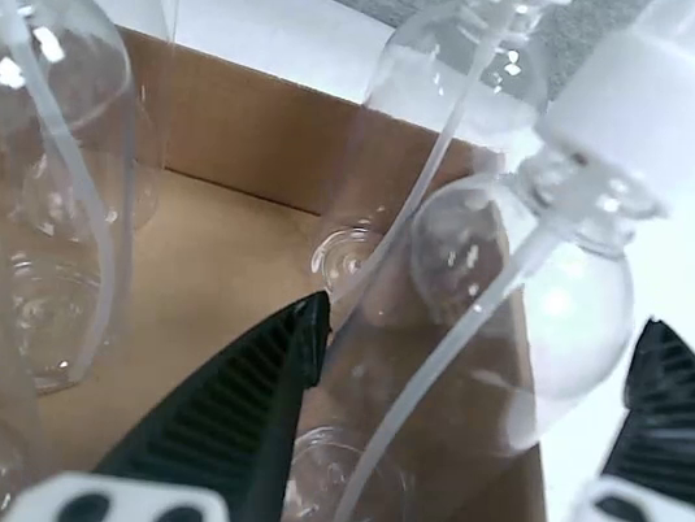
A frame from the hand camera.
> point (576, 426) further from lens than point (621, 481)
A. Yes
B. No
A
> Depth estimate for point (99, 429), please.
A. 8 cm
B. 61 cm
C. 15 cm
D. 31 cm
C
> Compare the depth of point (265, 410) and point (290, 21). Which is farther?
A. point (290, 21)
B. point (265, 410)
A
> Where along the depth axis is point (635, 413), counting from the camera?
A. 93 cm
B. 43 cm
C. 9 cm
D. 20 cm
C
